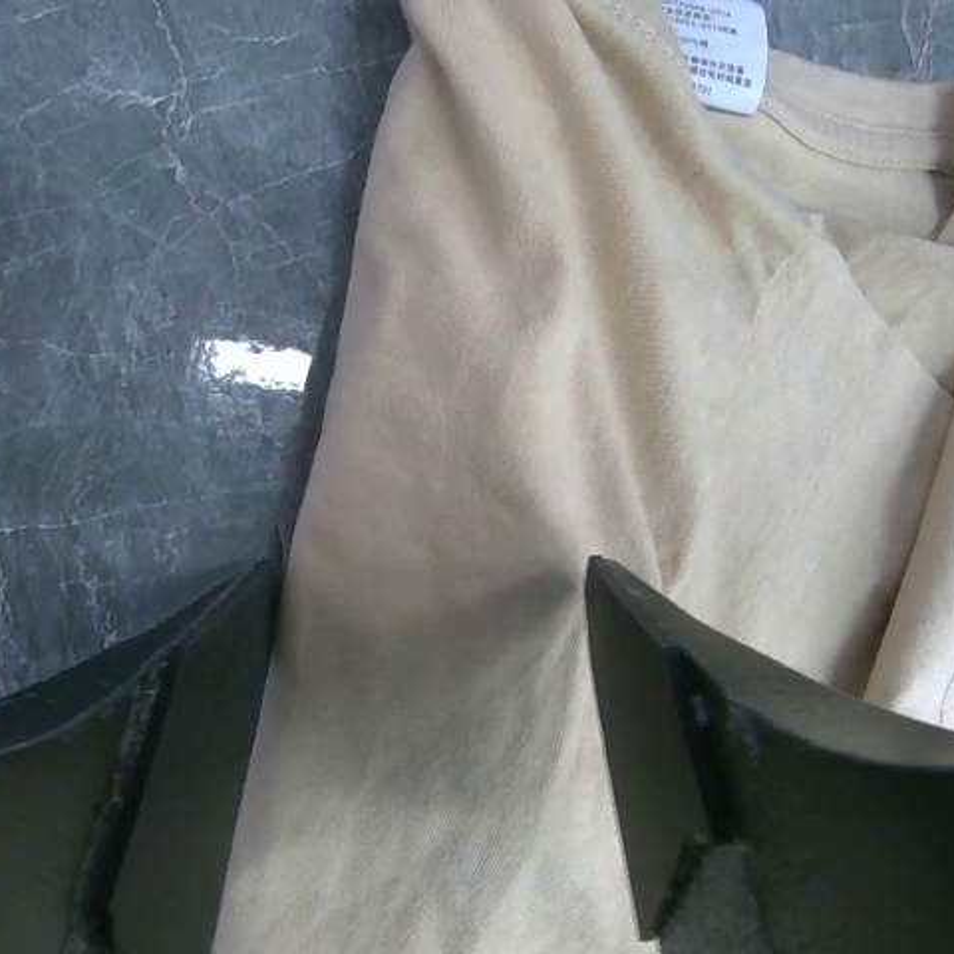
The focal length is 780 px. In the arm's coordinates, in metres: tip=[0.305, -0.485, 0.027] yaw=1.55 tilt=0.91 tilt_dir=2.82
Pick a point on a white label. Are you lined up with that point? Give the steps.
White label: pixel (722, 34)
Where the gripper would land, going straight down: (425, 577)
Offset right in the picture ~ 0.075 m
Offset up in the picture ~ 0.121 m
Picture right, in the arm's axes = (cos(yaw), sin(yaw)) = (cos(1.55), sin(1.55)) = (0.021, 1.000)
Picture up, in the arm's axes = (-sin(yaw), cos(yaw)) = (-1.000, 0.021)
Move = offset right * picture right + offset up * picture up = 0.075 * (0.021, 1.000) + 0.121 * (-1.000, 0.021) = (-0.119, 0.078) m
Target = tip + move = (0.305, -0.485) + (-0.119, 0.078) = (0.186, -0.407) m
Distance to move = sqrt((-0.119)**2 + 0.078**2) = 0.142 m
Lined up (within 0.02 m)? 0.142 >= 0.02, so no
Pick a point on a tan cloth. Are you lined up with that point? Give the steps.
Tan cloth: pixel (664, 336)
Where the gripper would land, going straight down: (425, 577)
Offset right in the picture ~ 0.050 m
Offset up in the picture ~ 0.048 m
Picture right, in the arm's axes = (cos(yaw), sin(yaw)) = (cos(1.55), sin(1.55)) = (0.021, 1.000)
Picture up, in the arm's axes = (-sin(yaw), cos(yaw)) = (-1.000, 0.021)
Move = offset right * picture right + offset up * picture up = 0.050 * (0.021, 1.000) + 0.048 * (-1.000, 0.021) = (-0.047, 0.051) m
Target = tip + move = (0.305, -0.485) + (-0.047, 0.051) = (0.258, -0.434) m
Distance to move = sqrt((-0.047)**2 + 0.051**2) = 0.069 m
Lined up (within 0.02 m)? 0.069 >= 0.02, so no
